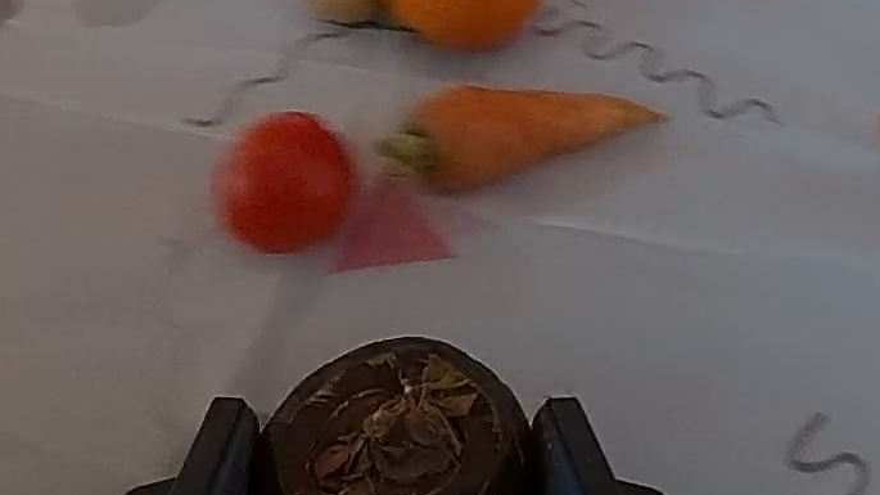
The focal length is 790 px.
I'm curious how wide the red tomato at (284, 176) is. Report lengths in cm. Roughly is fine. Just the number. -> 3
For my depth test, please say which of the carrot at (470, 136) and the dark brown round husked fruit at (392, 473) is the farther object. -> carrot
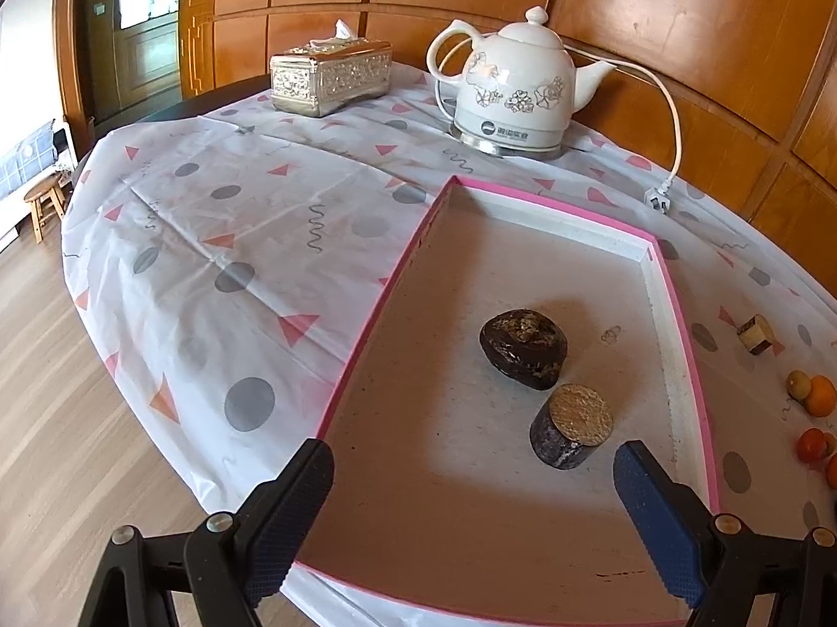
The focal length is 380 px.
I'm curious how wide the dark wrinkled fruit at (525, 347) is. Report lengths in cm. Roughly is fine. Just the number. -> 5
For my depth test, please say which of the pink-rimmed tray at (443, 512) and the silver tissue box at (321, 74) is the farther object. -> silver tissue box
